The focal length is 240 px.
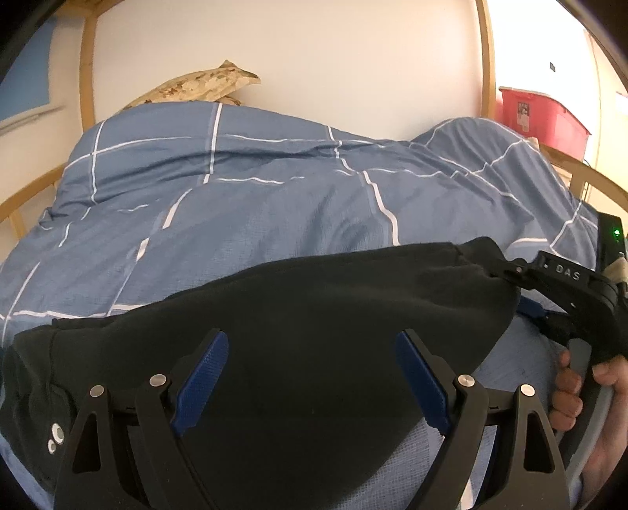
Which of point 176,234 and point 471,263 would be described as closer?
point 471,263

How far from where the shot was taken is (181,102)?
434 millimetres

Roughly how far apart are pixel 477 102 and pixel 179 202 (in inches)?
47.10

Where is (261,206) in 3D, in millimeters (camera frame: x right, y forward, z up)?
(-66, 302, 78)

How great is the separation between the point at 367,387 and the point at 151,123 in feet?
2.147

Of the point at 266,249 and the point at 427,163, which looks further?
the point at 427,163

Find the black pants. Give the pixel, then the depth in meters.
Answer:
(314,314), 0.162 meters

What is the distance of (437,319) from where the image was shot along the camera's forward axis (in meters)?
0.157

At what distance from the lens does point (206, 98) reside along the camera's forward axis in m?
0.464

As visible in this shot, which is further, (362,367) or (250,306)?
(250,306)

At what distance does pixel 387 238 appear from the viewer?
0.852 ft

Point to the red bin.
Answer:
[542,122]

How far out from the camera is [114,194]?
1.353ft

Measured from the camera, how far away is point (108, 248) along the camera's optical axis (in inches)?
9.65

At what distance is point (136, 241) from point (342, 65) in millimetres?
888

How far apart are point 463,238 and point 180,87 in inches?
28.31

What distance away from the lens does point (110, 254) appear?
236 millimetres

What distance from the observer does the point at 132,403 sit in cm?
5.5

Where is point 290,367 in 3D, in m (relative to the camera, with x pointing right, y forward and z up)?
(-0.013, 0.135, -0.061)
